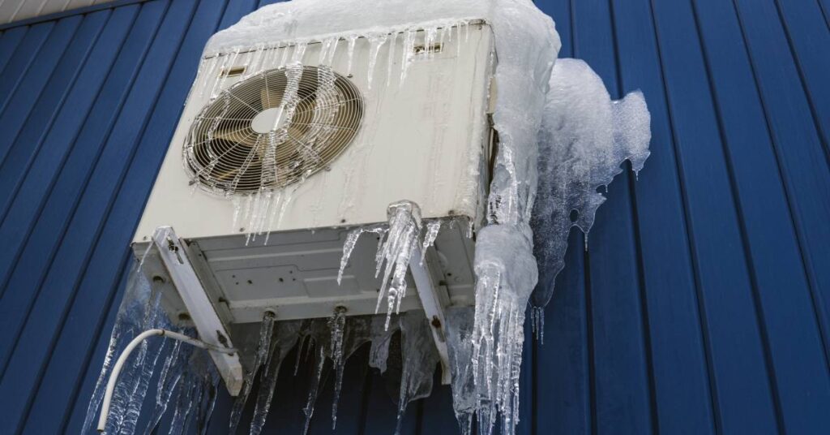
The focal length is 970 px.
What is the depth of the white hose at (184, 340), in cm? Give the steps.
Opposite edges: (97, 434), (235, 349)
True size ~ 44.5 cm
Size in the image = sqrt((235 - 97)**2 + (434 - 349)**2) = 162 px
Distance from the camera = focal length * true size / size in the image = 970 * 44.5 / 162 = 266.5 cm
